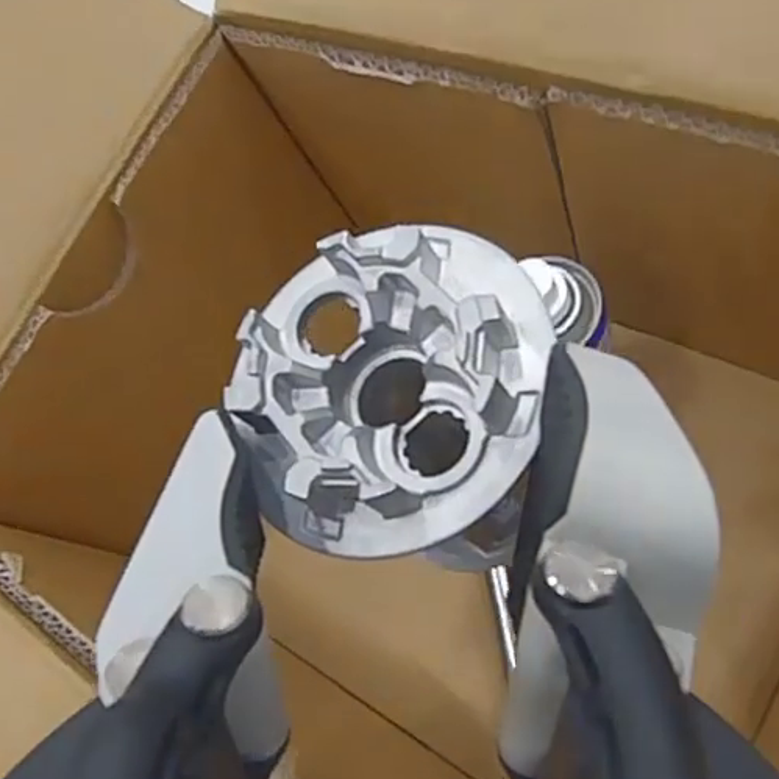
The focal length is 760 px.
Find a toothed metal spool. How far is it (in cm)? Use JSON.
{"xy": [389, 444], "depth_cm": 12.0}
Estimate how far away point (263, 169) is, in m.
0.36
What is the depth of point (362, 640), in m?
0.36
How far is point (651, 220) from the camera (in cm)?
28.1
